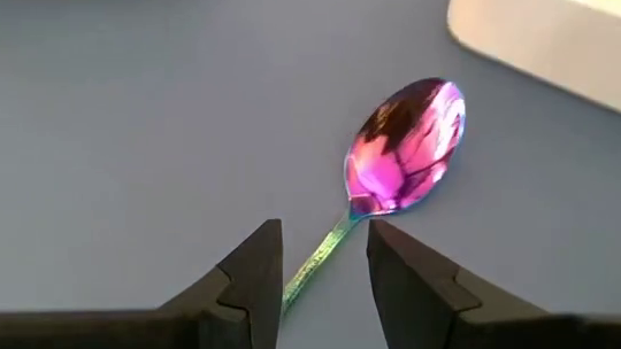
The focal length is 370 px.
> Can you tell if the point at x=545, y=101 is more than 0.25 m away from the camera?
no
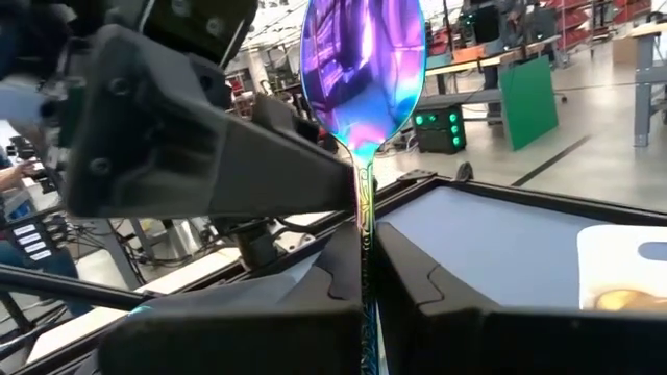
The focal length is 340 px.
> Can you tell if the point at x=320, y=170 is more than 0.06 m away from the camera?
yes
